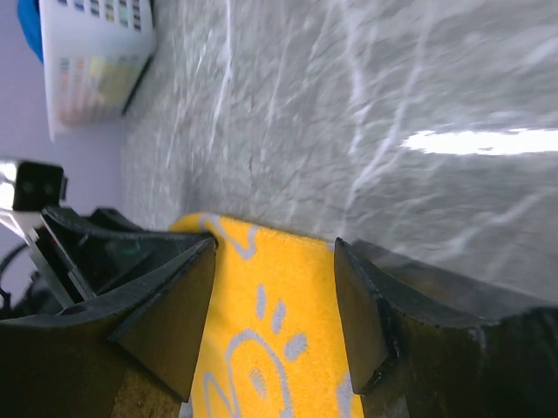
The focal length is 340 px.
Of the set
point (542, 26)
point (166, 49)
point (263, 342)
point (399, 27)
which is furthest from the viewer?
point (166, 49)

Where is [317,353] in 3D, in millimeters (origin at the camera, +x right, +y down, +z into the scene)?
(16, 71, 166)

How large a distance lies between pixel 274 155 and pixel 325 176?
0.046 m

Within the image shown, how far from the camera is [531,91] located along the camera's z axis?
9.0cm

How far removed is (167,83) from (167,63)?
0.020m

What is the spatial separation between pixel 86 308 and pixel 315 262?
4.20 inches

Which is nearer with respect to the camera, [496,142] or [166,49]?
[496,142]

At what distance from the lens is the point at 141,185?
493mm

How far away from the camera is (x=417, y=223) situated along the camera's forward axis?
122 millimetres

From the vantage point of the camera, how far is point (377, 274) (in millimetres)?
103

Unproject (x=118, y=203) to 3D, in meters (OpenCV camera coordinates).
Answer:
(-0.338, -0.008, 0.689)

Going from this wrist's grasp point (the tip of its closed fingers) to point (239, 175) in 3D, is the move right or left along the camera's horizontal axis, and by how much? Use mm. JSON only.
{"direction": "left", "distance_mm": 26}

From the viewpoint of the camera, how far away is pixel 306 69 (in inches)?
6.58

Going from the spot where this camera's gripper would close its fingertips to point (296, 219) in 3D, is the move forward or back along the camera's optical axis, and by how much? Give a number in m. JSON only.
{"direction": "forward", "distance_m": 0.033}

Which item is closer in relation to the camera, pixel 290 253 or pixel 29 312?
pixel 290 253

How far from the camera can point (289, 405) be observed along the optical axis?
18.7 centimetres

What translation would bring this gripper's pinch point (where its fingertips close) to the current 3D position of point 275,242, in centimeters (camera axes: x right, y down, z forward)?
(-0.1, 0.1, 4.3)

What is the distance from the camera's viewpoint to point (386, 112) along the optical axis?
130 millimetres

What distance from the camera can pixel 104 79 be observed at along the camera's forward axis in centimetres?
40.4

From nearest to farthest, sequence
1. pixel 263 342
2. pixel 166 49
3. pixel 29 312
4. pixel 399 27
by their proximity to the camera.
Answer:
1. pixel 399 27
2. pixel 263 342
3. pixel 29 312
4. pixel 166 49

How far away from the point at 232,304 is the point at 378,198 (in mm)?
146

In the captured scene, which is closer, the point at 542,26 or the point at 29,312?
the point at 542,26

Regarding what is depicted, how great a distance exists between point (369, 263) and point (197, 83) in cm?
23.6

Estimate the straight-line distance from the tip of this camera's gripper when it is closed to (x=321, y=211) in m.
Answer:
0.032

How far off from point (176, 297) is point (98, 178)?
0.659m

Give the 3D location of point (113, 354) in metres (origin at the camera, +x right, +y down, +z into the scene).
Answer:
(-0.032, 0.028, 0.064)

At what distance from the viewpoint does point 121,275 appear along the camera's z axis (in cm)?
24.2
